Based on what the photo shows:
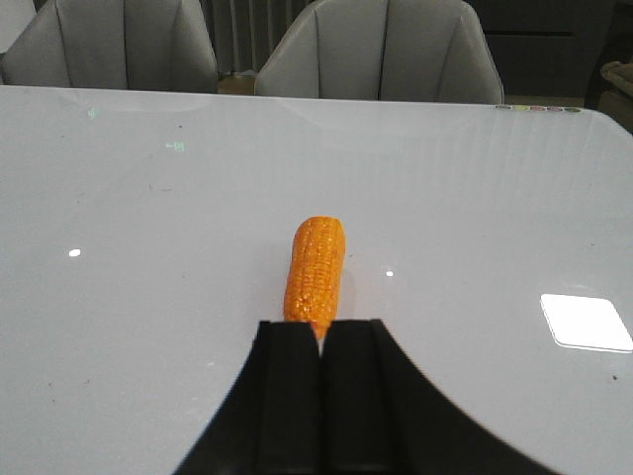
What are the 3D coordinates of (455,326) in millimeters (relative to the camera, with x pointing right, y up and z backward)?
(106, -75, -365)

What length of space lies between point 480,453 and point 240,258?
380mm

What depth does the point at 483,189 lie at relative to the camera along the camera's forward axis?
1.853ft

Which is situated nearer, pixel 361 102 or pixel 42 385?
pixel 42 385

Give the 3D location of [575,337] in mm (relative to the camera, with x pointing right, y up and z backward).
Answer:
(189, -81, -355)

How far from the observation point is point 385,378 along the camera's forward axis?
90 millimetres

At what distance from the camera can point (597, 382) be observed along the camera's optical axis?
1.050ft

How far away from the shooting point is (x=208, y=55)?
3.472ft

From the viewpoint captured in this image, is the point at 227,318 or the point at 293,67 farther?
the point at 293,67

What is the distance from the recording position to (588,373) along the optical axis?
1.072 feet

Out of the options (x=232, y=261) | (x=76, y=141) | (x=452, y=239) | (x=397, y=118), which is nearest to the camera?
(x=232, y=261)

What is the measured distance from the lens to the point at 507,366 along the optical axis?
13.05 inches

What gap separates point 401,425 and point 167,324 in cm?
31.5

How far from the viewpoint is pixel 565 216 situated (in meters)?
0.511

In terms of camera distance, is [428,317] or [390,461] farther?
[428,317]

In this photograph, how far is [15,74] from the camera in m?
1.070

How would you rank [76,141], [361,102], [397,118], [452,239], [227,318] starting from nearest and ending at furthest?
[227,318] → [452,239] → [76,141] → [397,118] → [361,102]

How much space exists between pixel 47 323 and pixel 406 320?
0.268 m

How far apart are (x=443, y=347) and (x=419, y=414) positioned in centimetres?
28.2

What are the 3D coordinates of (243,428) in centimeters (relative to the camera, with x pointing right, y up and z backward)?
(-1.1, -3.3, -7.9)

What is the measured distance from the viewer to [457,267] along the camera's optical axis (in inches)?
16.93

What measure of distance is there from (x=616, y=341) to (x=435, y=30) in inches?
29.18

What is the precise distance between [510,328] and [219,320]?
0.715 feet
